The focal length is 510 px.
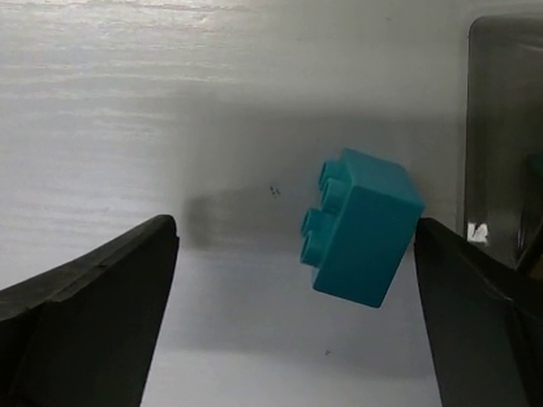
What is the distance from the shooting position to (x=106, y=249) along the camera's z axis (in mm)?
118

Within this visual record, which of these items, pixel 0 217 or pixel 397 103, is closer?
pixel 397 103

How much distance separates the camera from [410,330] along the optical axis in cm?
17.4

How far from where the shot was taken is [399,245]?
5.13 inches

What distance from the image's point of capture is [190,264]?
16.9cm

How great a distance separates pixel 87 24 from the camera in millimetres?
142

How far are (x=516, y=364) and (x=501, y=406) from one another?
12 mm

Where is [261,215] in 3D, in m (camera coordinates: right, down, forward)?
(-0.003, 0.003, 0.161)

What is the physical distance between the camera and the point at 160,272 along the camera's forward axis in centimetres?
14.0

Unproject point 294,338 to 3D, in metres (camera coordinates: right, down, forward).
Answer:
(0.008, 0.046, 0.178)

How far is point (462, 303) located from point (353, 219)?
0.116 ft

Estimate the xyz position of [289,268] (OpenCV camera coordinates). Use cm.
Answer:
(0.6, 2.1, 16.7)

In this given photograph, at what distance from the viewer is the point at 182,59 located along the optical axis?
0.14 meters

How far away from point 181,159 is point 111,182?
2.3 cm

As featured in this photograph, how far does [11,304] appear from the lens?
0.285ft

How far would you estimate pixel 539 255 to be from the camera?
14.7 centimetres

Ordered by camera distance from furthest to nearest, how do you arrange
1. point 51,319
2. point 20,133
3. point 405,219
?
point 20,133 → point 405,219 → point 51,319

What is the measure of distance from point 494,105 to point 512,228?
0.04m

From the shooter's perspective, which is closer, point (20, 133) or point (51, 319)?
point (51, 319)

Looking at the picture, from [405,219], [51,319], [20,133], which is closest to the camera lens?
[51,319]

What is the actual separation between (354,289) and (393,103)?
5.4cm

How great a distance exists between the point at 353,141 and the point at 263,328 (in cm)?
7.1

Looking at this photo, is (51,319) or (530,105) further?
(530,105)
